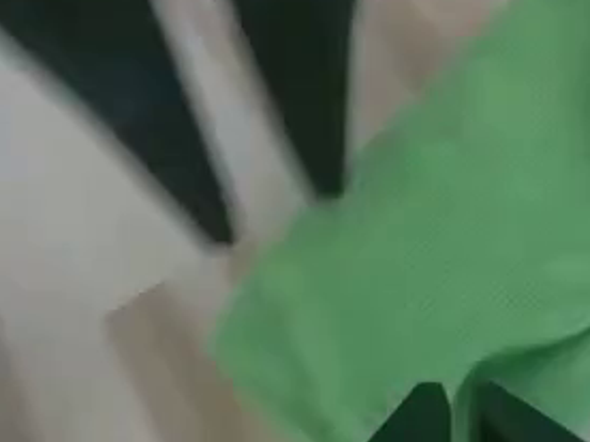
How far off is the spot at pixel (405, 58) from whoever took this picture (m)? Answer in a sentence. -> The spot at pixel (405, 58) has a depth from the camera of 0.252 m.
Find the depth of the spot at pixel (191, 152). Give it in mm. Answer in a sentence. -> From the lens, the spot at pixel (191, 152) is about 156 mm away.
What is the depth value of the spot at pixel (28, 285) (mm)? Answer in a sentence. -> Measured from the camera, the spot at pixel (28, 285) is 246 mm away.
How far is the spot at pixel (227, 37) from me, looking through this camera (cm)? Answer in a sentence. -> The estimated depth of the spot at pixel (227, 37) from the camera is 27.6 cm.
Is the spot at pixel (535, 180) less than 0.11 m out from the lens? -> no
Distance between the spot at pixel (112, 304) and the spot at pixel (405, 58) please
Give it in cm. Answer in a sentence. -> The distance from the spot at pixel (112, 304) to the spot at pixel (405, 58) is 13.1 cm.
